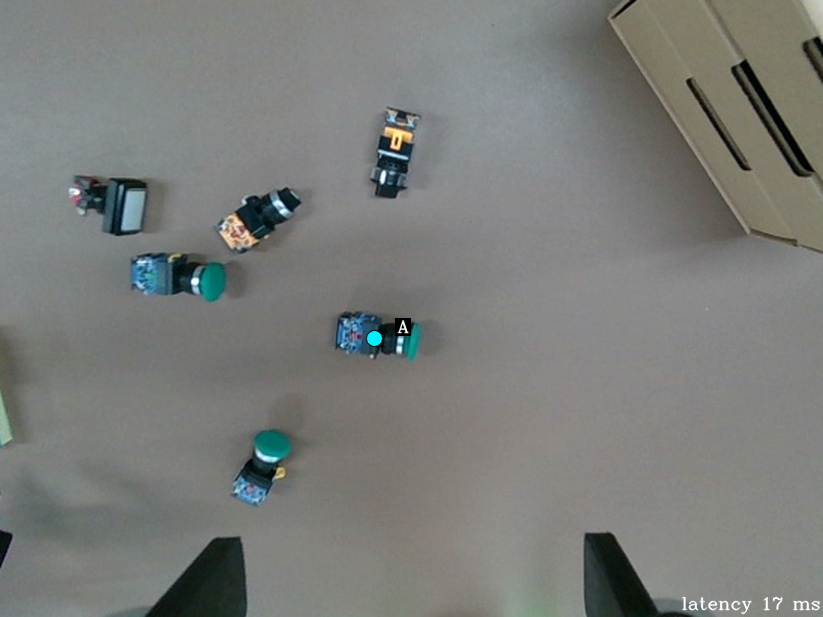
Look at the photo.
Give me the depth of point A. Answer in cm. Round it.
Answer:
56
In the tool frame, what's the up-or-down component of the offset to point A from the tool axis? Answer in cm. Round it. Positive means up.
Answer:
+1
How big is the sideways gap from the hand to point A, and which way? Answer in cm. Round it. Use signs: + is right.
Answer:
-6
